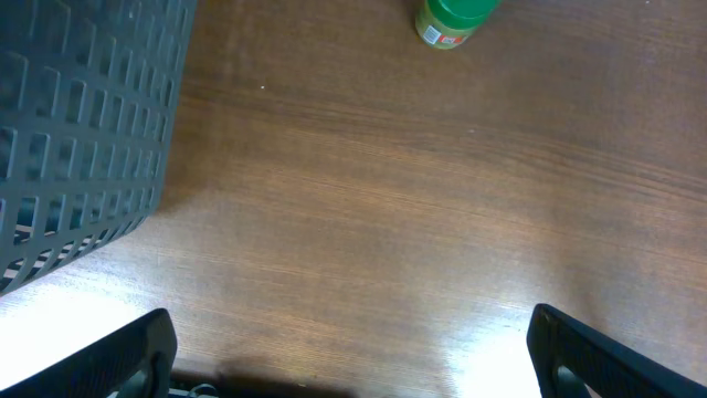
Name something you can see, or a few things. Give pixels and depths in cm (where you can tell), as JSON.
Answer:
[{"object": "dark mesh basket", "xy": [76, 132]}, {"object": "green-lidded jar", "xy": [452, 20], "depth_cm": 34.6}]

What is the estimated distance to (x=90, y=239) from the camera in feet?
0.911

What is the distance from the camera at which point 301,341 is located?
0.429 meters

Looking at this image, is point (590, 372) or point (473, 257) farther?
point (473, 257)

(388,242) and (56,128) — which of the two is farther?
(388,242)

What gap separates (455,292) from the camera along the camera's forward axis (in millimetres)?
433

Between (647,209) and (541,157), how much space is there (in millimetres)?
150

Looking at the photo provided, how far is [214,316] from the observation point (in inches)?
16.67

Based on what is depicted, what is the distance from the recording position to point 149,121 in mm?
339

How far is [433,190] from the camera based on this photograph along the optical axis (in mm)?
426

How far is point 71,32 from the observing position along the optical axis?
205mm

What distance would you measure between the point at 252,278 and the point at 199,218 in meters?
0.093

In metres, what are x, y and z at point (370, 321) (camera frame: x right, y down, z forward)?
(0.018, 0.146, 0.431)

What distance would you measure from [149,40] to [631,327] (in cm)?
61.4

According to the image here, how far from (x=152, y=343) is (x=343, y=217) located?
1.116ft

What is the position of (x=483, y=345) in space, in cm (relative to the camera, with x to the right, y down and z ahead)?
(15.7, 17.8, 43.8)

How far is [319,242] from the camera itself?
1.391 feet

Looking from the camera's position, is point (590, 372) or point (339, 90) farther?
point (339, 90)
